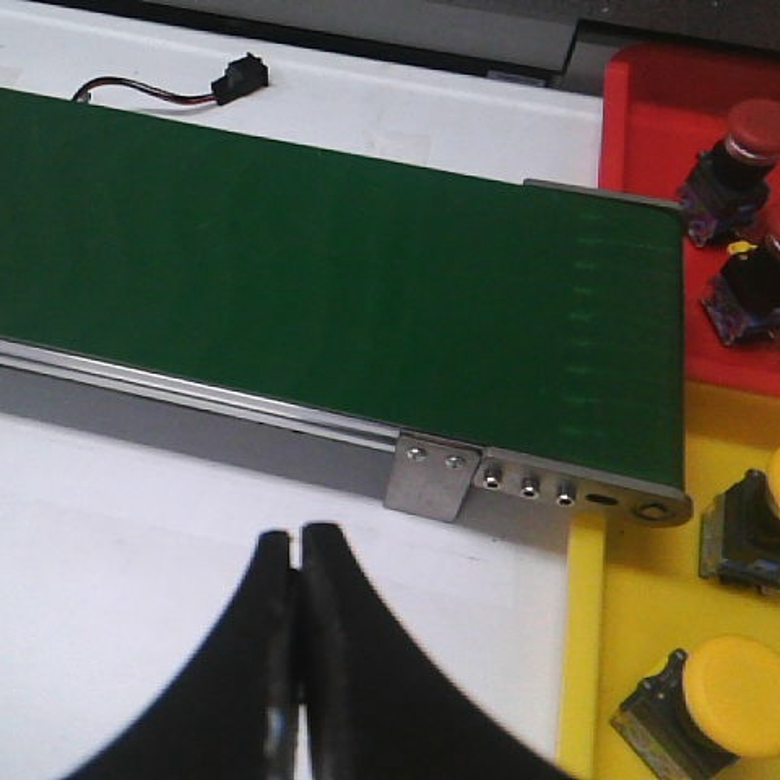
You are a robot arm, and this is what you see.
how to center the jaws on the yellow tray located at <641, 600>? left or right, up or down, how much
(a) 0.15 metres left, 0.14 metres up (b) 0.15 metres right, 0.14 metres up (c) 0.15 metres left, 0.14 metres down (d) 0.15 metres right, 0.14 metres down

(d)

how to center the jaws on the yellow button located at <745, 694>? left or right, up or down, how much
(a) 0.14 metres right, 0.12 metres down (b) 0.14 metres right, 0.12 metres up (c) 0.14 metres left, 0.12 metres down (d) 0.14 metres left, 0.12 metres up

(a)

how to center the jaws on the red button located at <766, 125>? left or right, up or down, how much
(a) 0.23 metres right, 0.04 metres up (b) 0.23 metres right, 0.04 metres down (c) 0.23 metres left, 0.04 metres down (d) 0.23 metres left, 0.04 metres up

(a)

Please estimate how far the green conveyor belt located at <405, 296> lies ahead of the gripper tips along its pointing axis.
(a) 0.25 metres (b) 0.16 metres

(a)

how much left or right till im lined up with the green conveyor belt located at <405, 296>
(a) 0.04 metres right (b) 0.04 metres left

(a)

What's the approach distance from the fingertips to the yellow button located at <745, 694>?
(a) 1.01 metres (b) 0.23 metres (c) 0.11 metres (d) 0.48 metres

(c)

How much more must the gripper move forward for its fingers to be level with the red button located at <766, 125>?
(a) 0.59 metres (b) 0.32 metres

(b)

